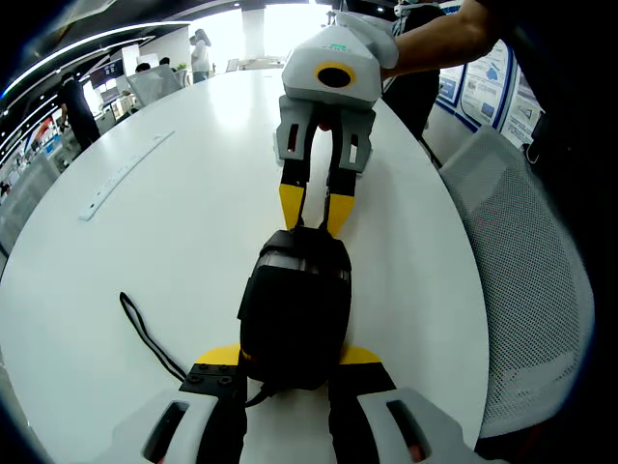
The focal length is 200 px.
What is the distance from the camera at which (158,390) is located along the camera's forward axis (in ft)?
0.340

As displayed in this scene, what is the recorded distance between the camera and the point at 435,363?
0.415 feet

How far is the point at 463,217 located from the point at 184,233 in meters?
0.408

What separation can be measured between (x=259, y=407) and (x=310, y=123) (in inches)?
9.10

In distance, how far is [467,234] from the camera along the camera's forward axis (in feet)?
0.814

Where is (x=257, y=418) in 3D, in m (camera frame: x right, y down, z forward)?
(-0.029, 0.122, 0.104)

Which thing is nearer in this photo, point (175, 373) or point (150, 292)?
point (175, 373)

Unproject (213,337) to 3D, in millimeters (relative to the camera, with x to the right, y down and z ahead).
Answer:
(-65, 72, 138)

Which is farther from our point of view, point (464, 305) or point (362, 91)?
point (464, 305)

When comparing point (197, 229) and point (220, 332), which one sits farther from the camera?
point (197, 229)

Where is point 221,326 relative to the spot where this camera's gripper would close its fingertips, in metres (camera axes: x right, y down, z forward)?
(-0.064, 0.005, 0.028)

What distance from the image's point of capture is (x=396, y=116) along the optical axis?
500 millimetres

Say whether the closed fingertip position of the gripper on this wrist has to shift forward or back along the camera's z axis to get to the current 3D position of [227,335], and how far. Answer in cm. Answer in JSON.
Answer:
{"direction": "forward", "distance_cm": 2.4}

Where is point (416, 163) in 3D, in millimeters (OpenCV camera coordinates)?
(218, -149, 311)

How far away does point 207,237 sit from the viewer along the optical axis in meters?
0.192

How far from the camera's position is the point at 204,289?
6.31 inches

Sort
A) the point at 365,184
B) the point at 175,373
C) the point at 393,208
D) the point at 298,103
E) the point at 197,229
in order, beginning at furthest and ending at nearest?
the point at 365,184
the point at 393,208
the point at 197,229
the point at 298,103
the point at 175,373

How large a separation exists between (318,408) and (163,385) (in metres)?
0.121

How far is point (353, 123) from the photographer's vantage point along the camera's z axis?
154 millimetres

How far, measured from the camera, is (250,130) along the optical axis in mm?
345

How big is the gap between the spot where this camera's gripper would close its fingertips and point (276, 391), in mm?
48

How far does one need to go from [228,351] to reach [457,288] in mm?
223

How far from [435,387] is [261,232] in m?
0.221

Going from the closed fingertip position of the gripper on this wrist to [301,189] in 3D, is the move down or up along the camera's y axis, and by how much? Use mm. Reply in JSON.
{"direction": "up", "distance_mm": 104}

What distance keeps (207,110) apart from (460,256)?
2.145 ft

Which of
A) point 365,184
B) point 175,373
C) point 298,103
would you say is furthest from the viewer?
point 365,184

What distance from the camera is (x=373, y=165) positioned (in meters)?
0.286
